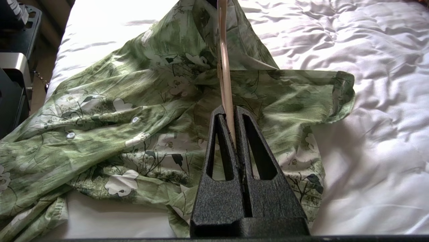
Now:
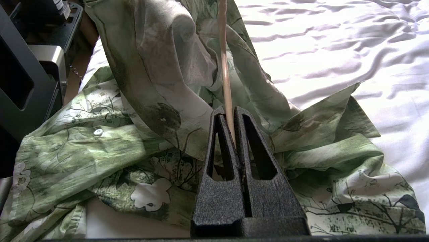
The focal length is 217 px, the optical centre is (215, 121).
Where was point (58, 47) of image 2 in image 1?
[20, 54]
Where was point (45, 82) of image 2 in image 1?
[12, 90]
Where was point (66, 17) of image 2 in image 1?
[25, 22]
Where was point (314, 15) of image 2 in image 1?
[258, 25]
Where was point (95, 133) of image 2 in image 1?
[68, 136]
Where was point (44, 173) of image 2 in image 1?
[24, 174]
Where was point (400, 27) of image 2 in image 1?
[322, 37]
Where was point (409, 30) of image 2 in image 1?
[329, 39]
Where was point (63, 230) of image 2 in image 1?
[48, 218]
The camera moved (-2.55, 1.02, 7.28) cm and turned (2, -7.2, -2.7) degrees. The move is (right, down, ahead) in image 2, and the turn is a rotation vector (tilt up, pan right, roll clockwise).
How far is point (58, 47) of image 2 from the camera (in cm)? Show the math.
Match in image 1: (20, 54)
Lens distortion: small
Without the rotation = (20, 54) rotated by (-2, 7.2, 2.7) degrees = (69, 61)
Parallax in y = 61 − 47 = 14 px
Pixels from centre = 61 − 121 = -60 px
Depth = (focal length × move down − pixels from centre × move ahead) ÷ parallax = (217 × 1.02 − (-60) × 7.28) ÷ 14 = (221.34 − (-436.8)) ÷ 14 = 658.14 ÷ 14 = 47.0 cm
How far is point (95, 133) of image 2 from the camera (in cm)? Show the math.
Match in image 1: (68, 136)
Lens distortion: small
Without the rotation = (68, 136) rotated by (-2, 7.2, 2.7) degrees = (104, 136)
Parallax in x = 104 − 95 = 9 px, too small to triangulate
Depth by eye ≈ 31.5 cm
